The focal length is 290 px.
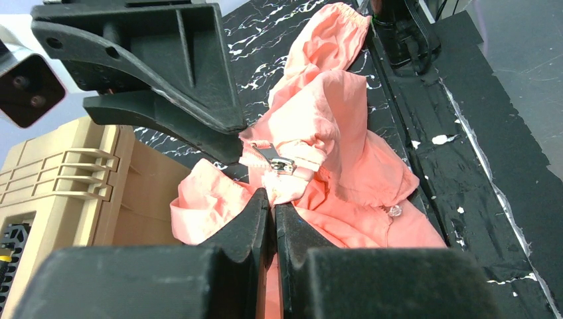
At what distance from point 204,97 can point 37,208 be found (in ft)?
1.027

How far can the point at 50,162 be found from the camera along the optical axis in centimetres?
35.8

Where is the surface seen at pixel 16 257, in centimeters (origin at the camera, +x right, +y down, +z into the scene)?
(-29.5, 10.8, 32.3)

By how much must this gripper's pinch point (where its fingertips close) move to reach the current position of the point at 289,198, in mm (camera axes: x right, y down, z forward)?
(8, -3, -28)

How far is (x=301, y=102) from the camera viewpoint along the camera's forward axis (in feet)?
0.550

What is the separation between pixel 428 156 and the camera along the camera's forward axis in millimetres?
360

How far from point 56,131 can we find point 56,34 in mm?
298

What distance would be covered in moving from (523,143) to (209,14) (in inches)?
13.88

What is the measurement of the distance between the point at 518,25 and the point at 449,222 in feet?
0.885

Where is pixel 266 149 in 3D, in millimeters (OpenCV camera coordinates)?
(-5, -6, 140)

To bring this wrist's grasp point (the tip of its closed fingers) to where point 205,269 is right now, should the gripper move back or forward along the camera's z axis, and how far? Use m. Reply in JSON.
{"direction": "back", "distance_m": 0.116}

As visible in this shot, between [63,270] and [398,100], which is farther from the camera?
[398,100]

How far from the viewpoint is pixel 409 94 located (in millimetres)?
400

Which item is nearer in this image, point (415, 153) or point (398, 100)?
point (415, 153)

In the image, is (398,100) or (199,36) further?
(398,100)

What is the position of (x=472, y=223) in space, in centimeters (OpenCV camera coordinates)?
(21.7, 6.8, 31.4)

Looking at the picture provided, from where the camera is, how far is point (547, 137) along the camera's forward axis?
0.306 meters

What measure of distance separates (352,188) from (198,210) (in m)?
0.205

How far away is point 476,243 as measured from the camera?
306 millimetres

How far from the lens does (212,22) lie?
176 millimetres

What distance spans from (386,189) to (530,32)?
0.266 metres

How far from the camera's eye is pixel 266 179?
12.8cm

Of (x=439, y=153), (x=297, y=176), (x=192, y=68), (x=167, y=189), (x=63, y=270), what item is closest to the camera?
(x=63, y=270)

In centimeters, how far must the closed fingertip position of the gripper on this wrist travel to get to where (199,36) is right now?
10.9

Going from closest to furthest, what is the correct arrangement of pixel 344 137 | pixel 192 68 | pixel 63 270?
pixel 63 270
pixel 192 68
pixel 344 137

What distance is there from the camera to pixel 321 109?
0.565 ft

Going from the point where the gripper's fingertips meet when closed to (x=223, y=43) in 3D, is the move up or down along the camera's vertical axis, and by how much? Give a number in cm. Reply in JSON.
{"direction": "up", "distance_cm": 8.9}
